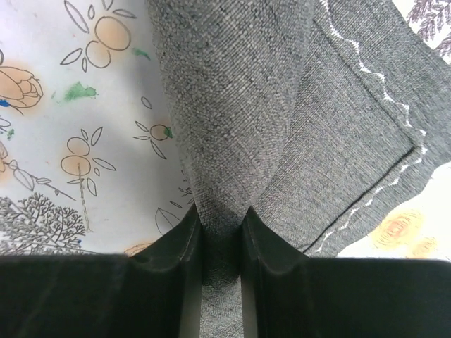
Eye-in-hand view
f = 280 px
| L/R offset to the napkin at pixel [232, 106] (m; use signs: + is right) | +0.004 |
